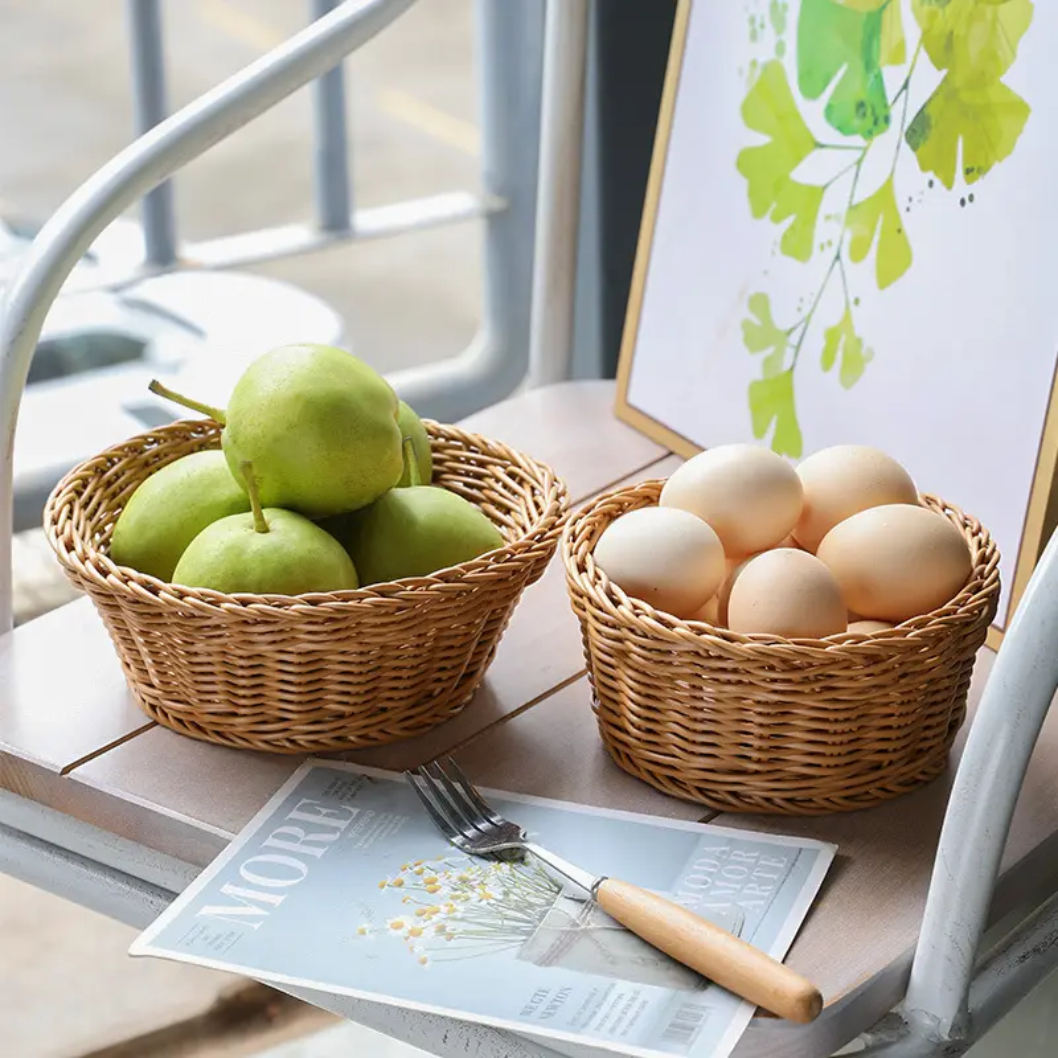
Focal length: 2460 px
the green pear seen at (310, 430) - width: 0.066m
camera depth of the cream colored egg seen at (897, 561): 0.919m
width of the cream colored egg seen at (897, 561): 0.045m
the green pear seen at (310, 430) maximum length: 0.103m
measured depth of the fork with wooden handle seen at (623, 901): 0.868m
